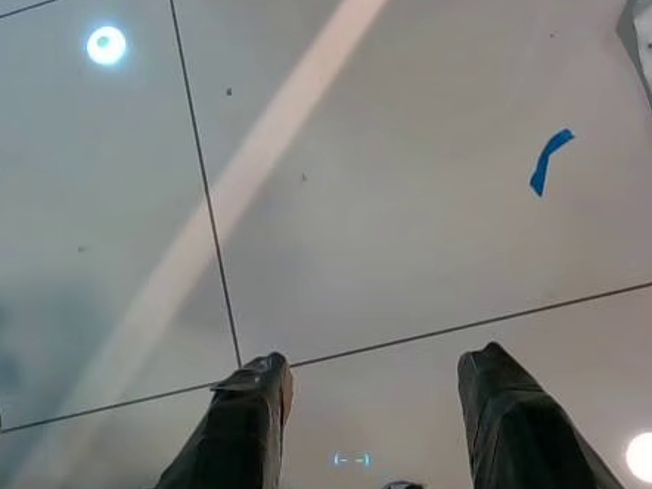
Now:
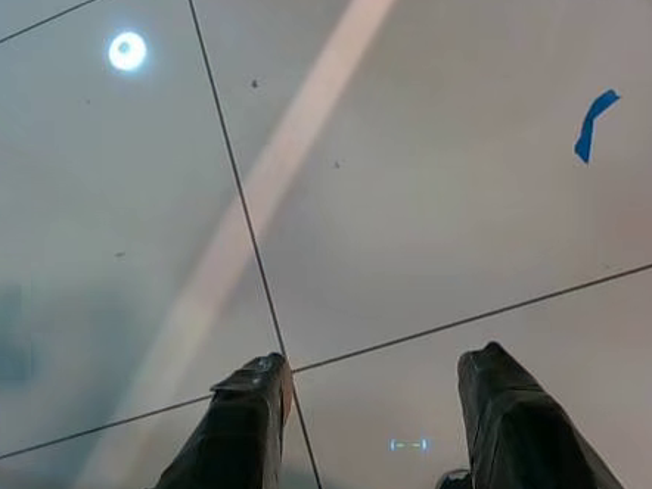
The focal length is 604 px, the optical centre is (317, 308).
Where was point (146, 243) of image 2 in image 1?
[109, 239]
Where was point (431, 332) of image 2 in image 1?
[383, 346]
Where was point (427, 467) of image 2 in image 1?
[368, 481]
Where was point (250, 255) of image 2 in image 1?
[212, 259]
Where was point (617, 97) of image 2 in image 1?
[572, 137]
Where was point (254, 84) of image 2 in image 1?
[229, 92]
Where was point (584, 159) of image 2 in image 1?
[538, 193]
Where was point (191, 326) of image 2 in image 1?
[147, 324]
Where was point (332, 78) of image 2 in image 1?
[305, 93]
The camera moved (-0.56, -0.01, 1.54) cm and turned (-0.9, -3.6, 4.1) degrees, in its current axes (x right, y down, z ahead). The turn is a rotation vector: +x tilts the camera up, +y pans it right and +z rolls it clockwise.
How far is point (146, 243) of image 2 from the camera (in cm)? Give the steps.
Match in image 1: (109, 239)
Lens distortion: small
Without the rotation = (109, 239) rotated by (0.9, 3.6, -4.1) degrees = (146, 244)
Shift in y = 244 - 243 = 1 px, too small to triangulate
Depth by eye ≈ 76.6 cm
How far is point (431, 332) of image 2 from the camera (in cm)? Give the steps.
Match in image 1: (383, 346)
Lens distortion: small
Without the rotation = (383, 346) rotated by (0.9, 3.6, -4.1) degrees = (424, 331)
Shift in x = 424 - 431 = -7 px, too small to triangulate
Depth by eye ≈ 67.2 cm
